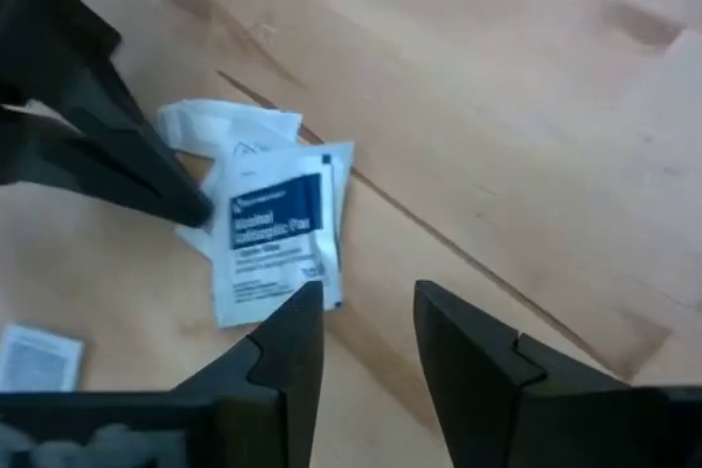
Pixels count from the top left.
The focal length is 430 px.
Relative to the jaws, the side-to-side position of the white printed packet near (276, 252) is 3.1 cm left.
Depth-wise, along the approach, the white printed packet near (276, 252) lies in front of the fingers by 3.5 cm.
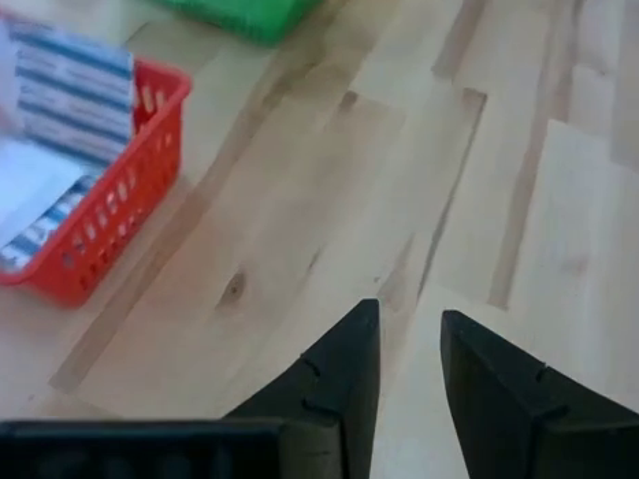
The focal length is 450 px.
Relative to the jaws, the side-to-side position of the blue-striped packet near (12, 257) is 16.0 cm left.
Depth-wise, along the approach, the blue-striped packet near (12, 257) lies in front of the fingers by 7.5 cm.
